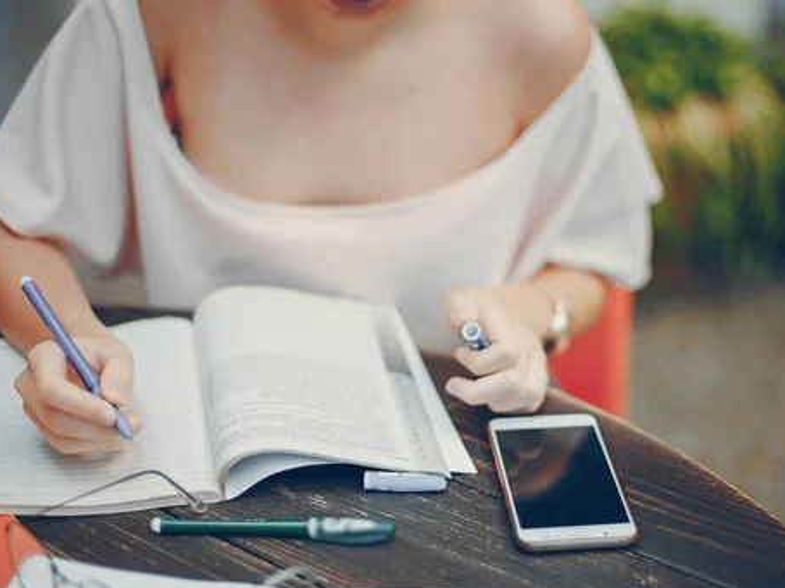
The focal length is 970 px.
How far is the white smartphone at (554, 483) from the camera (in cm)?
81.1
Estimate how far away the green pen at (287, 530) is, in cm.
73.5
